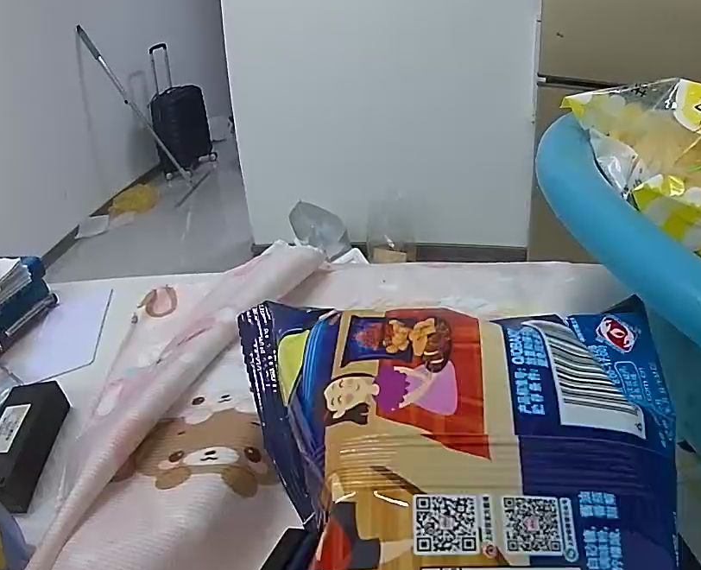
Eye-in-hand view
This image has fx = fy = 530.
1. Depth of the spot at (136, 436) minus depth of the spot at (466, 444) in metres? A rough figure will do. Tell me briefly.
Roughly 0.1 metres.
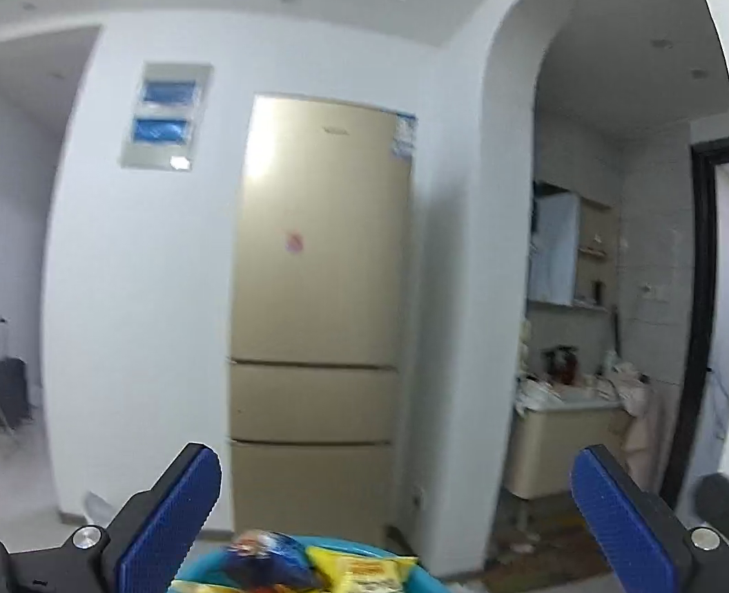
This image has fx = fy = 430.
2. Depth of the spot at (617, 198) minus depth of the spot at (212, 185) in metres? A rough figure will do. Tell me briefly.
Roughly 0.5 metres.
